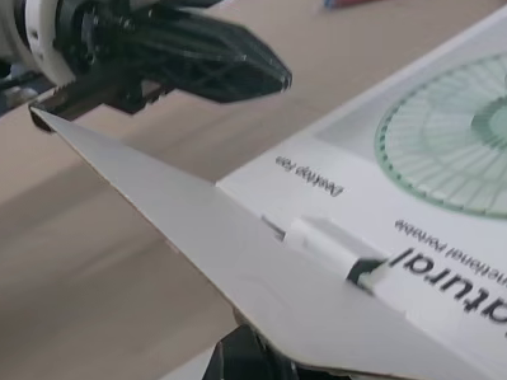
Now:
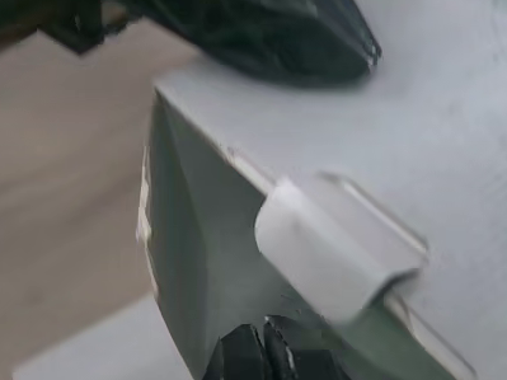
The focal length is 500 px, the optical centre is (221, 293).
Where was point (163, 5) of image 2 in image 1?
moved
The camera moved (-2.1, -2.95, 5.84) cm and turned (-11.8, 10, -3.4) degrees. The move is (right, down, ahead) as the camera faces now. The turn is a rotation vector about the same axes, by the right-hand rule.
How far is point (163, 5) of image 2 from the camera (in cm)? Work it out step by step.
Same point in image 1: it moved, so can't triangulate
Depth ≈ 11.8 cm
